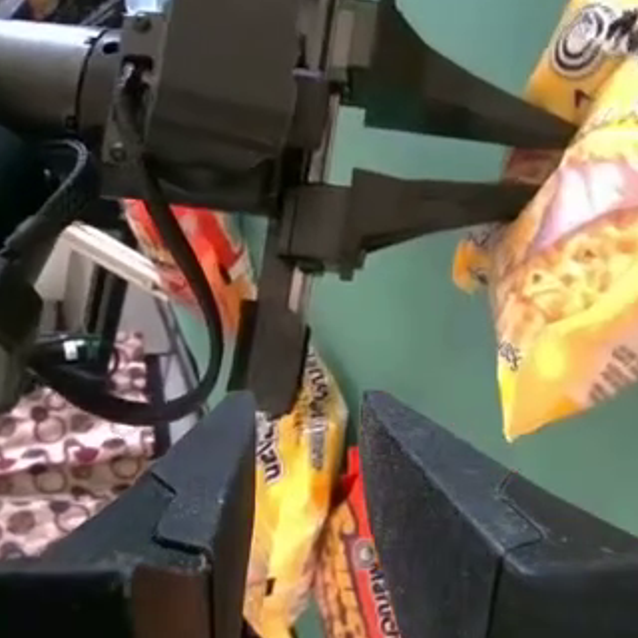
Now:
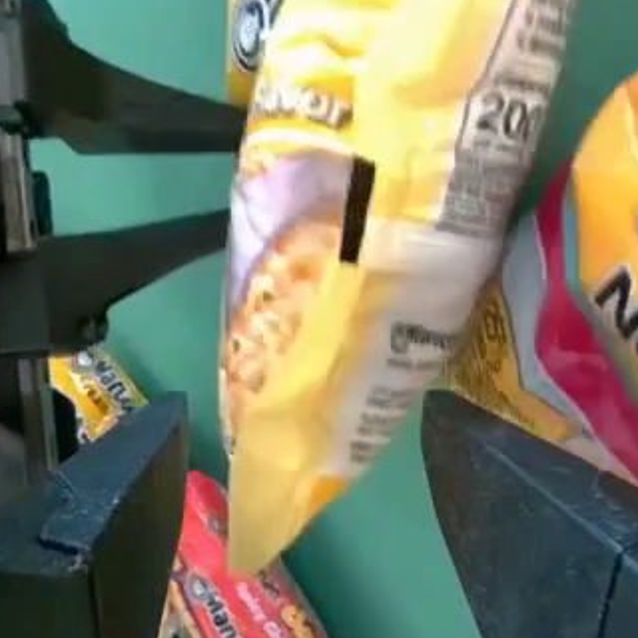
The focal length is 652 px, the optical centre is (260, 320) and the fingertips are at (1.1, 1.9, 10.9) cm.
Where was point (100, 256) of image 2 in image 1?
[396, 196]
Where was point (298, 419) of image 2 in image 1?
[573, 346]
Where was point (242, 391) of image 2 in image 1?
[532, 312]
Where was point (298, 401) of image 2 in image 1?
[580, 334]
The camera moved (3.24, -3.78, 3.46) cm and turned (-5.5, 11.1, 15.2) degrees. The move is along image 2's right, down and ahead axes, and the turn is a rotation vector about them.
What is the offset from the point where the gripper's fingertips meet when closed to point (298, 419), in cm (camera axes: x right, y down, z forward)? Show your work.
Match in image 1: (573, 346)
Lens distortion: small
With the camera's turn undone = (573, 346) rotated by (5.5, -11.1, -15.2) degrees = (420, 222)
Parallax in y = 222 - 419 = -197 px
Pixels from centre = 222 - 320 = -98 px
Depth = (focal length * move down - pixels from centre * move ahead) / parallax = (652 * (-3.78) - (-98) * 3.46) / (-197) = (-2464.56 - (-339.08)) / (-197) = -2125.48 / (-197) = 10.8 cm
Right of the camera = (x - centre x) * depth / focal length = (298 - 260) * 10.8 / 652 = 0.6 cm
Down from the camera = (y - centre y) * depth / focal length = (419 - 320) * 10.8 / 652 = 1.6 cm
Offset = (right, down, depth) - fingertips = (0.6, 1.6, 10.8) - (1.1, 1.9, 10.9) = (-0.5, -0.3, -0.1) cm
Between the fingers? yes
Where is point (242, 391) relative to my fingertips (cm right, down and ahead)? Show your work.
Match in image 1: (532, 312)
Lens distortion: small
With the camera's turn undone = (532, 312) rotated by (5.5, -11.1, -15.2) degrees = (378, 200)
Parallax in y = 200 - 391 = -191 px
Pixels from centre = 200 - 320 = -120 px
Depth = (focal length * move down - pixels from centre * move ahead) / parallax = (652 * (-3.78) - (-120) * 3.46) / (-191) = (-2464.56 - (-415.2)) / (-191) = -2049.36 / (-191) = 10.7 cm
Right of the camera = (x - centre x) * depth / focal length = (242 - 260) * 10.7 / 652 = -0.3 cm
Down from the camera = (y - centre y) * depth / focal length = (391 - 320) * 10.7 / 652 = 1.2 cm
Offset = (right, down, depth) - fingertips = (-0.3, 1.2, 10.7) - (1.1, 1.9, 10.9) = (-1.4, -0.7, -0.2) cm
Between the fingers? yes
